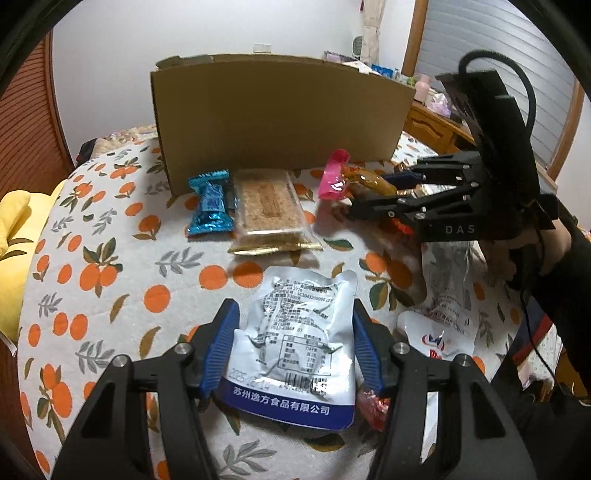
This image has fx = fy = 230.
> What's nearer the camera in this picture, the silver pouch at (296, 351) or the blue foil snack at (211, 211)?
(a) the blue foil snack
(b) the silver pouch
(b)
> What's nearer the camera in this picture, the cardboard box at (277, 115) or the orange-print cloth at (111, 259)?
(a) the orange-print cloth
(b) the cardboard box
(a)
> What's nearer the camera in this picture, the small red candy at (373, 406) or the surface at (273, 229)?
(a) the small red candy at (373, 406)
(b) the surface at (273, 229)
(a)
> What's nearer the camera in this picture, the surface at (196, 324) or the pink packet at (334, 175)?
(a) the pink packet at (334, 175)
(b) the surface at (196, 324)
(b)
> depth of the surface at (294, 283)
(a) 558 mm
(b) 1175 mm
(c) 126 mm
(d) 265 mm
(c)
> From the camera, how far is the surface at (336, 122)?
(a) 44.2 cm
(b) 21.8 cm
(b)
